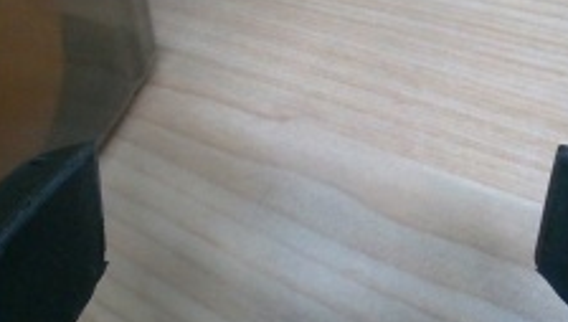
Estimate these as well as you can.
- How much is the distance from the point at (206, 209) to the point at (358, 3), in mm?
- ~91 millimetres
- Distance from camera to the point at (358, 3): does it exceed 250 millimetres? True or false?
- false
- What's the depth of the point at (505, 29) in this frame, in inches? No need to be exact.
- Looks like 7 inches.
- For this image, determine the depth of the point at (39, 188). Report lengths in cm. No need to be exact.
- The camera is 8 centimetres from the point at (39, 188).
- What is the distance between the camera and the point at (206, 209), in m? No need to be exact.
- Estimated at 0.14 metres.
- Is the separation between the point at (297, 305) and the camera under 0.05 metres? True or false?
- false
